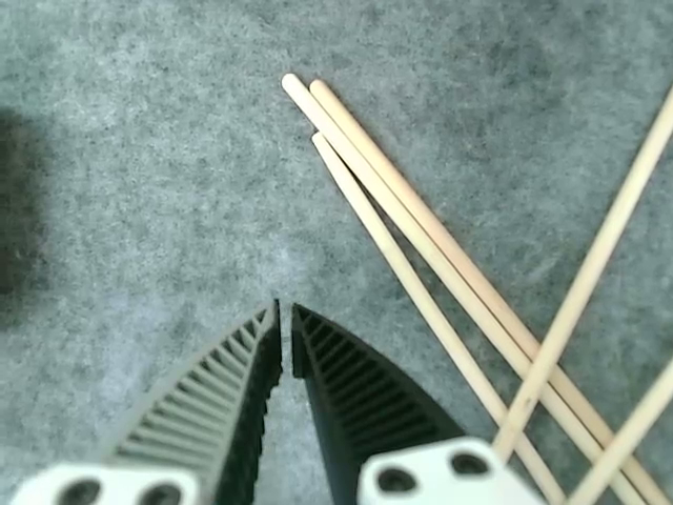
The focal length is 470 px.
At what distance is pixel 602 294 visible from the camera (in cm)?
14.8

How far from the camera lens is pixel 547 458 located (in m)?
0.150

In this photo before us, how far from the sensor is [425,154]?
15.4 centimetres

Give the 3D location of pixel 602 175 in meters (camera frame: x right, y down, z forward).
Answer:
(0.082, -0.025, 0.146)

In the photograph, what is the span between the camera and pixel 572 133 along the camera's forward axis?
0.147 metres

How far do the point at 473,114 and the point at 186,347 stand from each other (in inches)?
4.77

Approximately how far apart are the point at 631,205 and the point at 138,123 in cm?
16.0

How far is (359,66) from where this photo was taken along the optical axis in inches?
6.12

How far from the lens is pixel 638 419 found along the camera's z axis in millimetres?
146

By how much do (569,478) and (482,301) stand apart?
6.1 centimetres

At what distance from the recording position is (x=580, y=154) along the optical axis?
0.483 feet

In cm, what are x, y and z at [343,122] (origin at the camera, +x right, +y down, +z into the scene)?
(0.2, -4.3, 15.4)

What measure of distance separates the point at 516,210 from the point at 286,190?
7.4 centimetres

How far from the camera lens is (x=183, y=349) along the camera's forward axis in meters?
0.159

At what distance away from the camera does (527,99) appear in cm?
14.9

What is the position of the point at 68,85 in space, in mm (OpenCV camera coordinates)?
(-91, -58, 162)

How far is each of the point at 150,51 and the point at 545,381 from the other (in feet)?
0.548

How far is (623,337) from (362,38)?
12.5 cm
